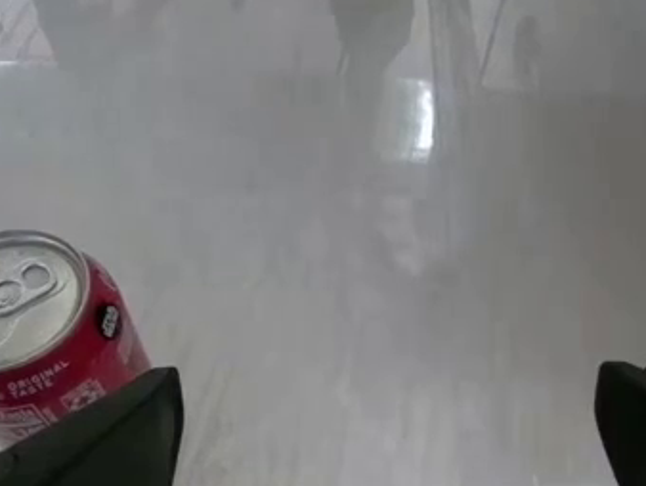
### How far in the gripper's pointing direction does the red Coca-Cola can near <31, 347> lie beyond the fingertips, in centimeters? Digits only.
7.7

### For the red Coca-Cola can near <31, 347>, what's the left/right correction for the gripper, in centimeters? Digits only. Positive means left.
+10.3

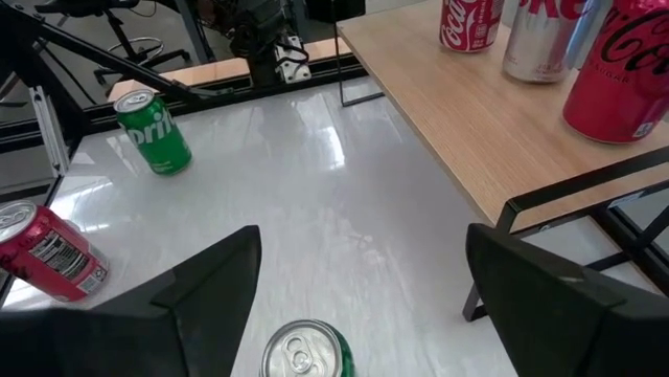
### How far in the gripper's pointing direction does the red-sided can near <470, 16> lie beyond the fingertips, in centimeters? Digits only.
32.4

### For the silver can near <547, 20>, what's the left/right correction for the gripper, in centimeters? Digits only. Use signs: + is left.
-18.4

